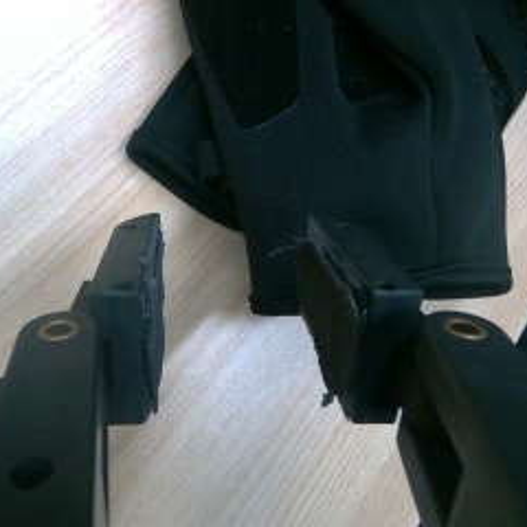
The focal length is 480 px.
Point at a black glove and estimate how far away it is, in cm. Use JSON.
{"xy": [363, 93], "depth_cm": 14.0}
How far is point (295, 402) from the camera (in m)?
0.14
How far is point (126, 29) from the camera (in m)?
0.15
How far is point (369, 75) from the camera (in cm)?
14.3
